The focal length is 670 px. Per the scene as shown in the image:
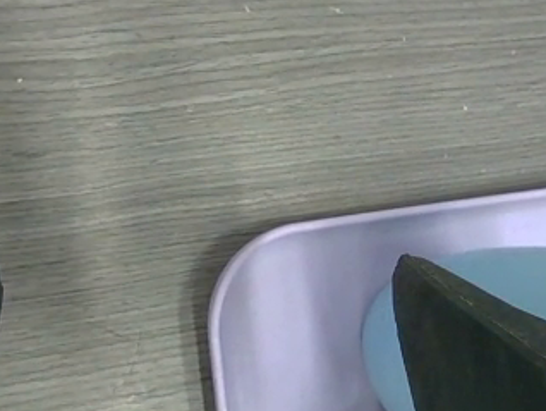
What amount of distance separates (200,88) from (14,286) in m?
0.092

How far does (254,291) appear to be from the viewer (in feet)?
0.779

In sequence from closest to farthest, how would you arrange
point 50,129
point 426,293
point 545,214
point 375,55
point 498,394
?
point 498,394 → point 426,293 → point 50,129 → point 375,55 → point 545,214

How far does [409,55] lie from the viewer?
264 mm

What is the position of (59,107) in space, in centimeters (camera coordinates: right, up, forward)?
(-7.1, 3.3, 21.7)

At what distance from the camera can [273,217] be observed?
0.244 metres

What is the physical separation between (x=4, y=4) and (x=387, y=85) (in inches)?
5.56

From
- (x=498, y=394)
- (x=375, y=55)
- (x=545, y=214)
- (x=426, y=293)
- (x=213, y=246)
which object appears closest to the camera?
(x=498, y=394)

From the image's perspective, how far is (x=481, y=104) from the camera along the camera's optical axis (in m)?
0.275

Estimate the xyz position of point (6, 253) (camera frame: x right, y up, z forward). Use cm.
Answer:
(-8.7, -1.6, 21.1)

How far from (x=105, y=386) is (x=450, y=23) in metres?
0.188

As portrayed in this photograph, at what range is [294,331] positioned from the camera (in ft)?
0.800

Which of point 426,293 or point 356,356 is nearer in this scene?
point 426,293

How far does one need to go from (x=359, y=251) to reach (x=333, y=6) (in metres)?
0.092

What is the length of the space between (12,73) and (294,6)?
4.07 inches

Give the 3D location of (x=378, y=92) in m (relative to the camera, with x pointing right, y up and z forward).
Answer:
(0.039, 0.043, 0.259)

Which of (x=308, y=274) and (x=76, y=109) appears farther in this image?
(x=308, y=274)

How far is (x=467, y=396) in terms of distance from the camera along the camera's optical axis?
113 millimetres

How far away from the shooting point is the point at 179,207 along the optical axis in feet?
0.760

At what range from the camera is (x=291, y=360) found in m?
0.244

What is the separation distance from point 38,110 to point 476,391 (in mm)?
163

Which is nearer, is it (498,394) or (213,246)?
(498,394)

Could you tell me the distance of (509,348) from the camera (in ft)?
0.323
